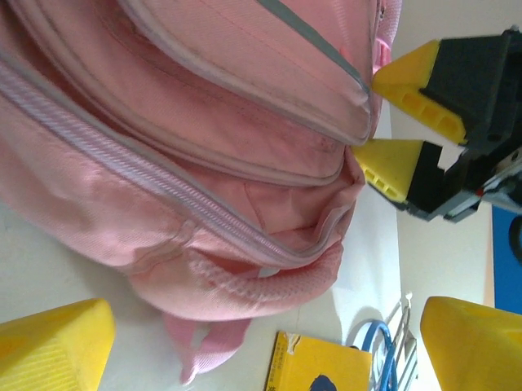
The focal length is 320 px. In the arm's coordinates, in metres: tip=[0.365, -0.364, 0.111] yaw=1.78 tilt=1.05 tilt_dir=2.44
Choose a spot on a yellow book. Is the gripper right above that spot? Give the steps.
Yellow book: at (307, 364)
Where the gripper would land: (173, 294)
Error right in the image ≈ 0.158 m
Error up in the image ≈ -0.088 m
Image right, in the arm's axes = (cos(yaw), sin(yaw)) = (cos(1.78), sin(1.78)) = (-0.208, 0.978)
Image up, in the arm's axes = (-sin(yaw), cos(yaw)) = (-0.978, -0.208)
Move = error right · image right + error up · image up = 0.158 · (-0.208, 0.978) + (-0.088) · (-0.978, -0.208) = (0.053, 0.173) m
Goal = tip + move = (0.365, -0.364) + (0.053, 0.173) = (0.418, -0.191) m
Distance to move = √(0.053² + 0.173²) = 0.181 m
Lined up (within 0.02 m)? 0.181 ≥ 0.02, so no
